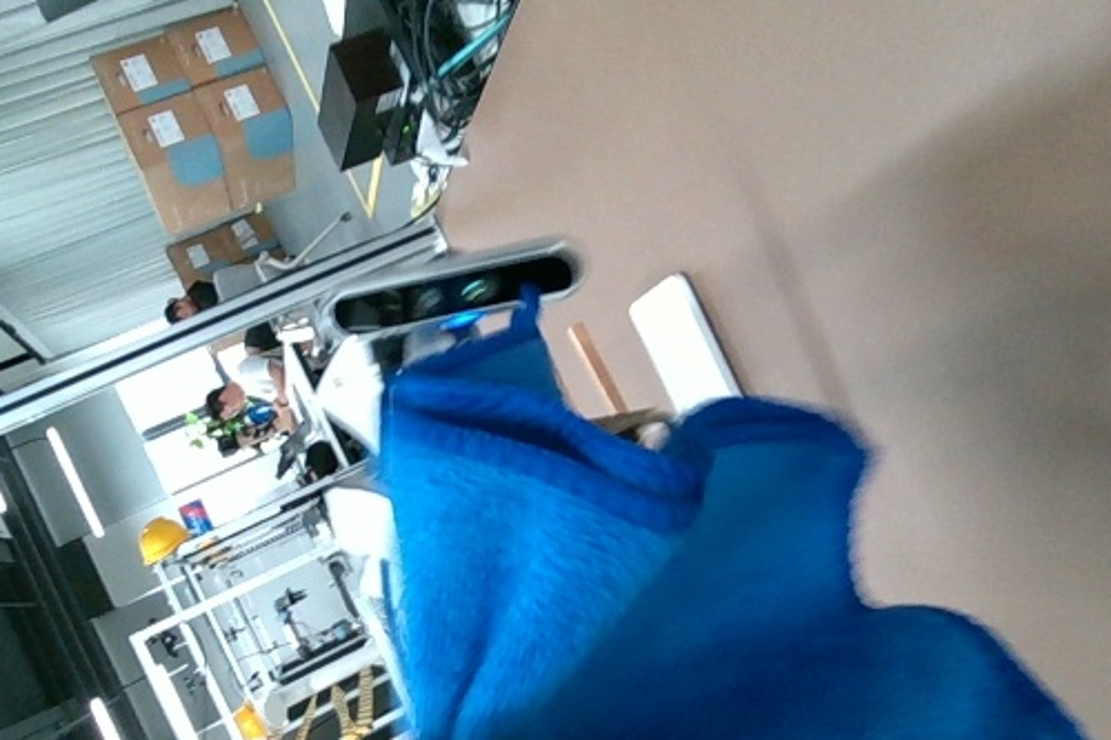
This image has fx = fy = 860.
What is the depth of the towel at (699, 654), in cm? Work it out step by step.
True size ≈ 14.4 cm
Edges: (396, 608), (1062, 711)
Size in pixels = √((1062 − 396)² + (711 − 608)²) = 674 px
Depth = focal length × true size / size in pixels = 860 × 14.4 / 674 = 18.4 cm
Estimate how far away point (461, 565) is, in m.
0.166
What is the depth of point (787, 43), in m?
0.557
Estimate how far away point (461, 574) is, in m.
0.166
